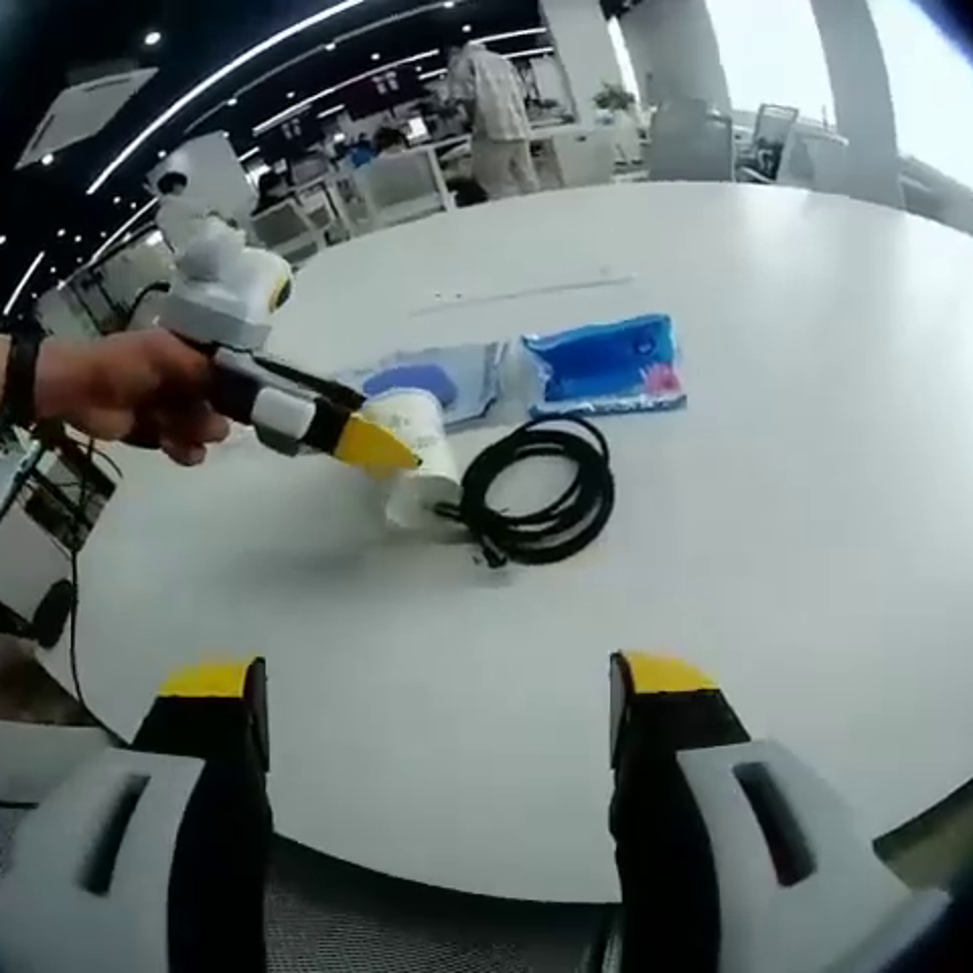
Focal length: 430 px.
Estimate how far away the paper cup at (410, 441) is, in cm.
30.0
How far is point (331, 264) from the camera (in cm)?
89.9
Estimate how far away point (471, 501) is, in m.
0.272
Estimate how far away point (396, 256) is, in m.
0.760
